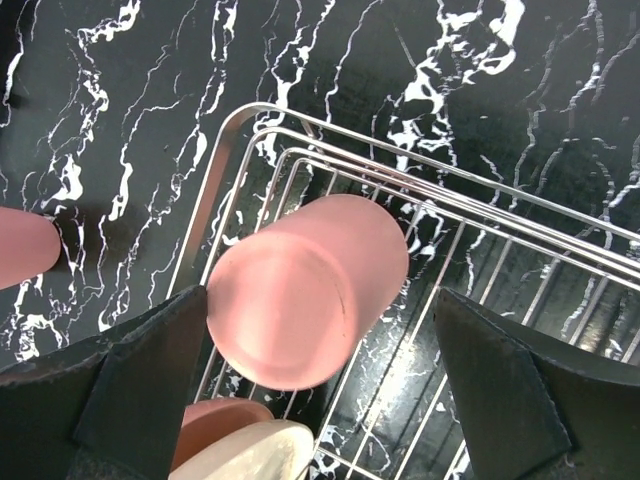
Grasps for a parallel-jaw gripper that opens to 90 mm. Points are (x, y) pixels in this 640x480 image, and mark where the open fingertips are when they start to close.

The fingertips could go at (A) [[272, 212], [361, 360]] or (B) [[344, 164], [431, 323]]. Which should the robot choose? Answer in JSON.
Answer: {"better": "A", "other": "slips"}

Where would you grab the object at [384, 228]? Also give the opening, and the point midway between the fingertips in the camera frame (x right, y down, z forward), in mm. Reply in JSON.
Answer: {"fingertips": [[253, 212], [376, 360]], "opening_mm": 83, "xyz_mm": [-4, 18, 169]}

